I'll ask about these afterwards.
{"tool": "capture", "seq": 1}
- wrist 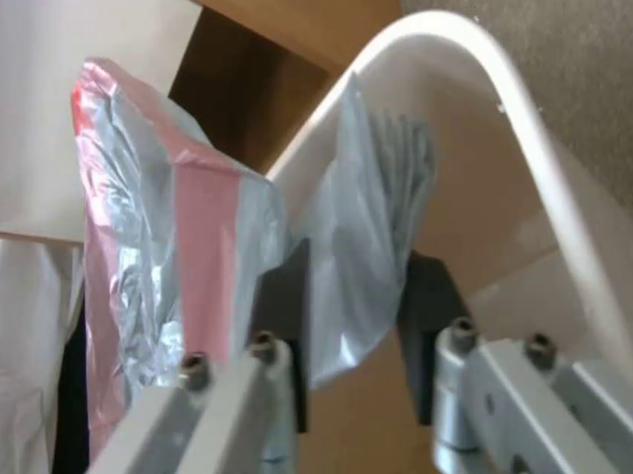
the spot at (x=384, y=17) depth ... 47.9 centimeters
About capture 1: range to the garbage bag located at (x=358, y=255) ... 11.6 centimeters
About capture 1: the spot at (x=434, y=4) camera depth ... 44.7 centimeters
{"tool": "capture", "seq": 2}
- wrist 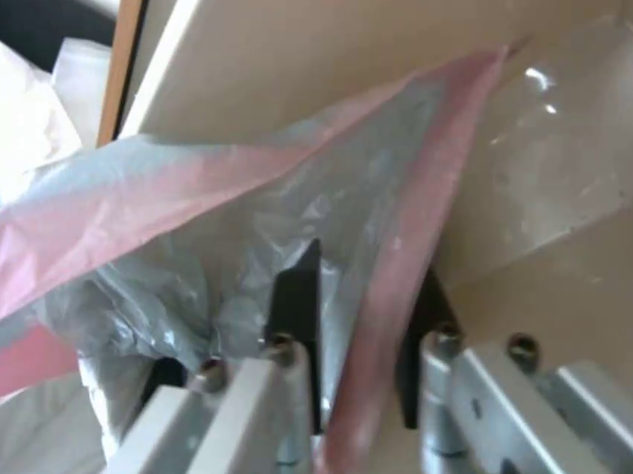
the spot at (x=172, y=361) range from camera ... 18.2 centimeters
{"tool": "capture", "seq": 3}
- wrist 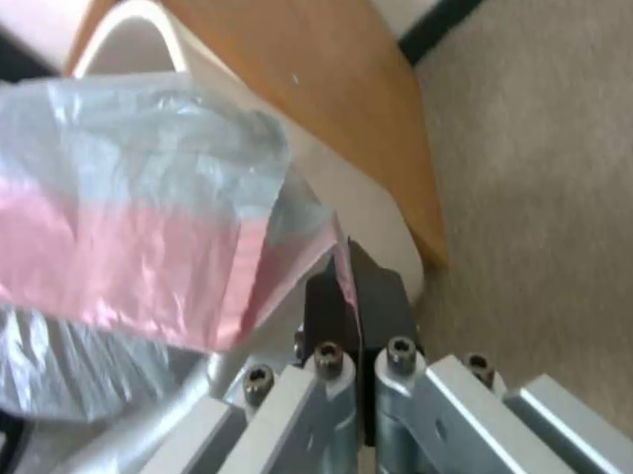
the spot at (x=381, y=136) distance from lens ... 47.6 centimeters
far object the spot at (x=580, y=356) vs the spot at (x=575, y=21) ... The spot at (x=575, y=21)
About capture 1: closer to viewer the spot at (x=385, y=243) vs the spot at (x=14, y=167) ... The spot at (x=385, y=243)
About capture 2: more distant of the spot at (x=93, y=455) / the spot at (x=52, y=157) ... The spot at (x=52, y=157)
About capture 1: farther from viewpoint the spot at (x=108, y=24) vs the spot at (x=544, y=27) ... The spot at (x=544, y=27)
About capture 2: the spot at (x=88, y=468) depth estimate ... 41.1 centimeters
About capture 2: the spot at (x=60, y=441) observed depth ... 39.9 centimeters
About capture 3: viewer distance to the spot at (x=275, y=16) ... 36.9 centimeters
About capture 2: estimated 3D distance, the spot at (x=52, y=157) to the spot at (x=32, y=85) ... 12.3 centimeters
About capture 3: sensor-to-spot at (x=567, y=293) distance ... 39.3 centimeters
